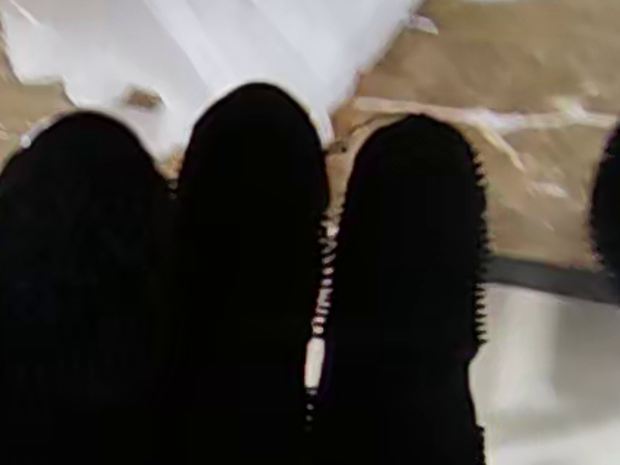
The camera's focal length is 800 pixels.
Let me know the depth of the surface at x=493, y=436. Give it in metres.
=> Roughly 0.523 metres from the viewpoint.
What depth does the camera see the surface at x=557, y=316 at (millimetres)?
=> 538 millimetres or so.
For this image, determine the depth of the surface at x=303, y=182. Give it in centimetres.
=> The camera is 10.1 centimetres from the surface at x=303, y=182.
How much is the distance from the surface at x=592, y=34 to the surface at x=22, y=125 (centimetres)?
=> I'd say 27.2 centimetres.
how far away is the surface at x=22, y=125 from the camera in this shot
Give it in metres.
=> It's about 0.394 metres away.
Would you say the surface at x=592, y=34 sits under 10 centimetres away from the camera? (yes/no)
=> No.
